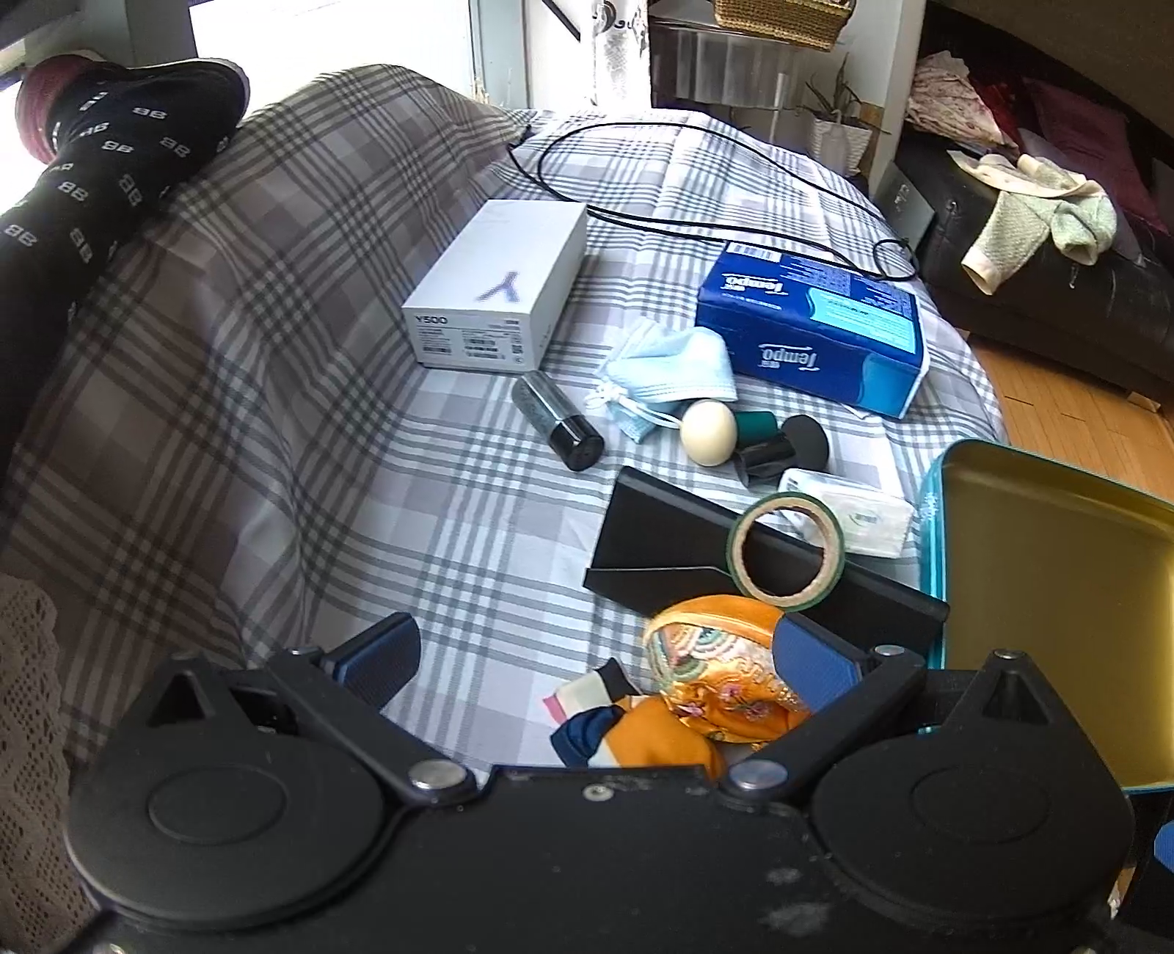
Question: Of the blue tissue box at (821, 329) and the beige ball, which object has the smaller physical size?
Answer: the beige ball

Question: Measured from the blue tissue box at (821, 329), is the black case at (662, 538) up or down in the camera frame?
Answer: down

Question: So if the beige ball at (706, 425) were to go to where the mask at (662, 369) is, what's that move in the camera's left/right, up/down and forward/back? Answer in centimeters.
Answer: 2.3 cm to the left; 3.5 cm up; 1.4 cm forward

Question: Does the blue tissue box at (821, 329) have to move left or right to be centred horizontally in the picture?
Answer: left

